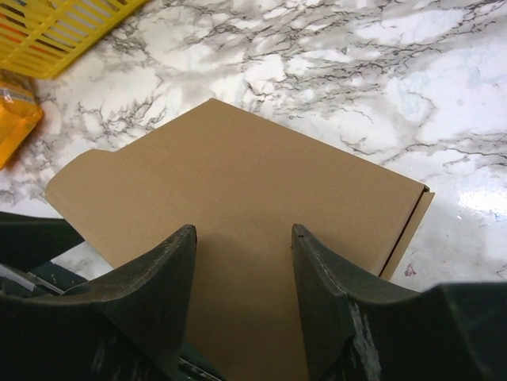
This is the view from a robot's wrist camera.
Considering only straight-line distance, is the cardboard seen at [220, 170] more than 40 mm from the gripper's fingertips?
yep

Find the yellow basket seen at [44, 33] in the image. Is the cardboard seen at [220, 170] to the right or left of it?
right

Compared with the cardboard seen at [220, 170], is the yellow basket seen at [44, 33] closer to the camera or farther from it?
farther

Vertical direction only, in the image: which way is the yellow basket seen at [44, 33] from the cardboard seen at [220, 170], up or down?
up

